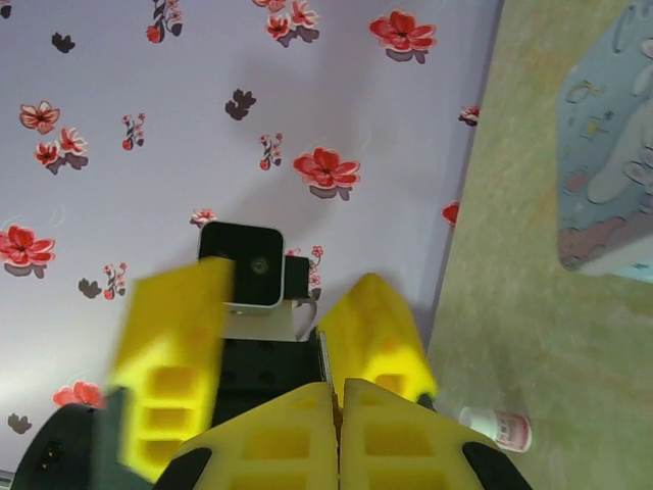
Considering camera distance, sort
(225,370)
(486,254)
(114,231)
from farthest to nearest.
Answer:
(114,231) → (486,254) → (225,370)

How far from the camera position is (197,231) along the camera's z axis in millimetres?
700

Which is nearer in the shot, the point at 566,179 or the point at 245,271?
the point at 245,271

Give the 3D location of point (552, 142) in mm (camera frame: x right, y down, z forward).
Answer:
(219, -101, 386)

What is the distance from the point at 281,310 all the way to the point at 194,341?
11.2 cm

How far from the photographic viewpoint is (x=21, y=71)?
697 millimetres

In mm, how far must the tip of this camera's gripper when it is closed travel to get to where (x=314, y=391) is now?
11

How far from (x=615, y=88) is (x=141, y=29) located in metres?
0.758

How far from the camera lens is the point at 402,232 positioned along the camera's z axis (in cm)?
70.3

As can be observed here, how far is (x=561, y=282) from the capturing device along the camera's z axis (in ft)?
1.068

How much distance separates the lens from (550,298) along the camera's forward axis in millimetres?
335

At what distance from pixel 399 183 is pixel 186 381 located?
64.4 centimetres

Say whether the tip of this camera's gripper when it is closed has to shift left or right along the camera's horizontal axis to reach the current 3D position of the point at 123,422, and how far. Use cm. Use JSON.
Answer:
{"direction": "left", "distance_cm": 5.4}

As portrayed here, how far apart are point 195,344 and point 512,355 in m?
0.359

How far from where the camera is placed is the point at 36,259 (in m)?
0.692

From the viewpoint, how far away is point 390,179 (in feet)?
2.307

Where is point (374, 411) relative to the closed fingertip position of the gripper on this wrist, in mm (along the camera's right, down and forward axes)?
(7, -5, -19)

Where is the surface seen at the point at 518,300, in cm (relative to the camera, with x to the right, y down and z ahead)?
(18.5, 5.4, 38.5)

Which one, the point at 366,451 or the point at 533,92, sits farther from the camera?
the point at 533,92

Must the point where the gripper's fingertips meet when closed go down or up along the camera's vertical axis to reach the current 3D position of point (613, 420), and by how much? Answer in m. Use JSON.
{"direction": "down", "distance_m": 0.072}

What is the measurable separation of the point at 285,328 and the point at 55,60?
2.542ft

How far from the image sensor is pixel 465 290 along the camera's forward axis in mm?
528

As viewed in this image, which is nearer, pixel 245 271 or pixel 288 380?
pixel 288 380

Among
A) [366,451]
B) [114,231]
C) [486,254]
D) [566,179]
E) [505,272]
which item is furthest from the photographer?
[114,231]

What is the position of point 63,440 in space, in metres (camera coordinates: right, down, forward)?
(-0.127, 0.093, 0.187)

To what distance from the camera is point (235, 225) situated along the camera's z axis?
0.202m

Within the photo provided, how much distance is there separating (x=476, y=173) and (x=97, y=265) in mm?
652
